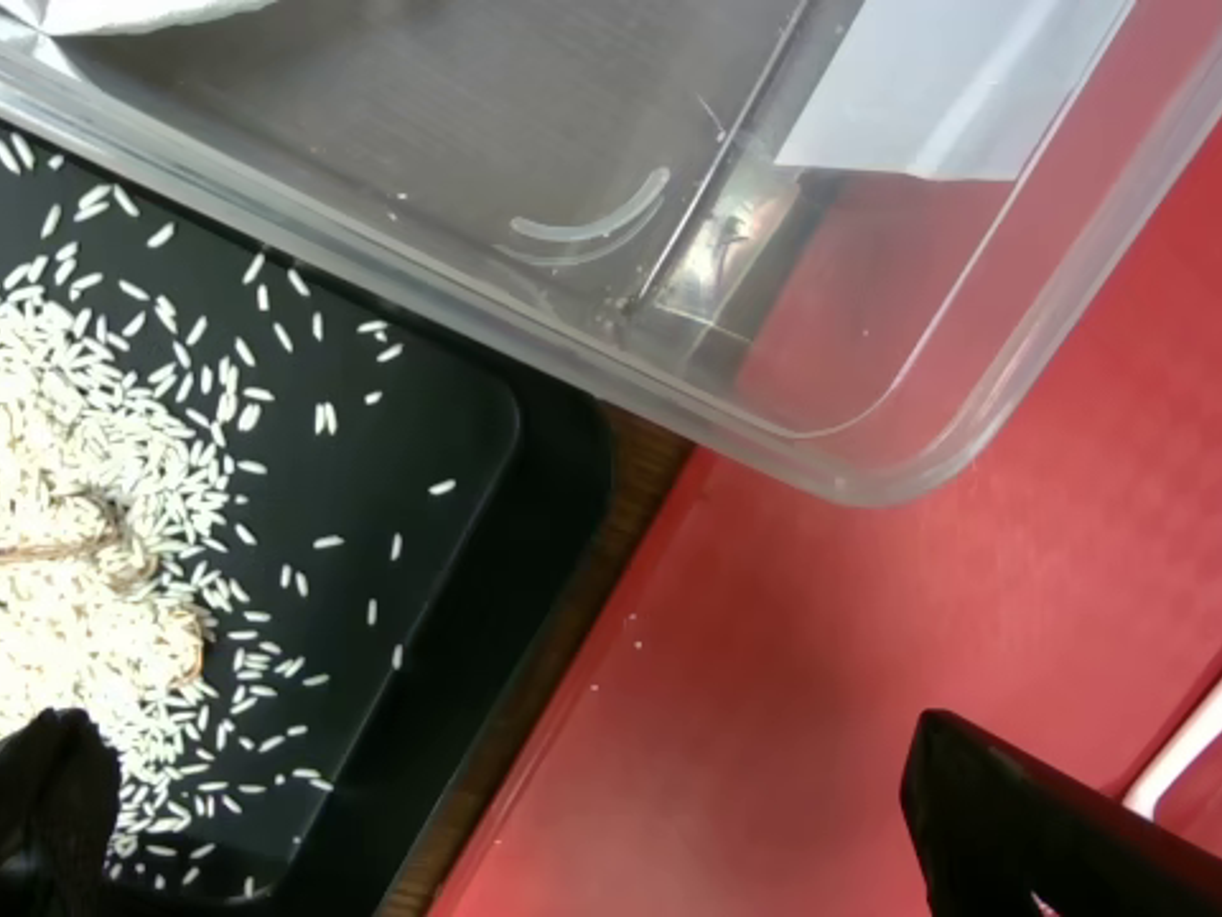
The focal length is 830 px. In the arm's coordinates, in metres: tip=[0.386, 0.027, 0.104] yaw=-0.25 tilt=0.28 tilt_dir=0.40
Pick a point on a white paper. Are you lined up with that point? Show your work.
White paper: at (953, 77)
Where the gripper would land: (403, 471)
Offset right in the image: about 0.086 m
Offset up in the image: about 0.083 m
Image right, in the arm's axes = (cos(yaw), sin(yaw)) = (cos(-0.25), sin(-0.25)) = (0.969, -0.247)
Image up, in the arm's axes = (-sin(yaw), cos(yaw)) = (0.247, 0.969)
Move = offset right * image right + offset up * image up = 0.086 * (0.969, -0.247) + 0.083 * (0.247, 0.969) = (0.104, 0.059) m
New position = tip + move = (0.386, 0.027) + (0.104, 0.059) = (0.490, 0.086) m
Length of the move = sqrt(0.104^2 + 0.059^2) = 0.120 m
Lined up (within 0.02 m)? 0.120 >= 0.02, so no
